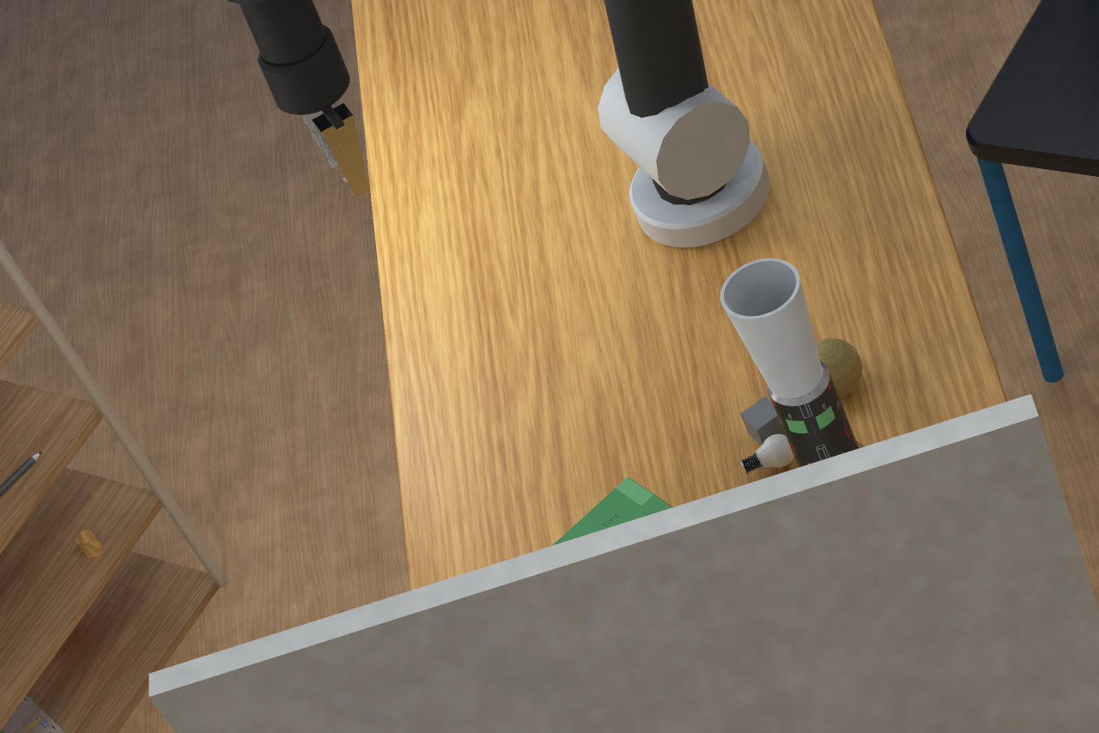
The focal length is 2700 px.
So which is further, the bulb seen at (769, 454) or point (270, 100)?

Ranking the bulb seen at (769, 454) and point (270, 100) by depth, the farther comes out as point (270, 100).

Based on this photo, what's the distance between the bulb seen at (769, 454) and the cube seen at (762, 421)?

Taking depth into account, the bulb seen at (769, 454) and the cube seen at (762, 421) are 0.04 metres apart.

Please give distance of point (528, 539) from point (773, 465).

The Euclidean distance from point (528, 539) to point (773, 465) measures 0.24 metres.

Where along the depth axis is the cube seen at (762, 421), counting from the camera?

The depth of the cube seen at (762, 421) is 2.52 metres.

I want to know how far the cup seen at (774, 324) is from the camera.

Looking through the camera, the cup seen at (774, 324) is about 2.13 metres away.

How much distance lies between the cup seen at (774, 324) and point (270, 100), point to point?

A string stretched from the cup seen at (774, 324) to point (270, 100) would measure 2.71 metres.

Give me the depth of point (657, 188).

Point (657, 188) lies at roughly 2.75 metres from the camera.

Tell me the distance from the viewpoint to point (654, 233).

Relative to the camera, point (654, 233) sits at a depth of 2.76 metres.

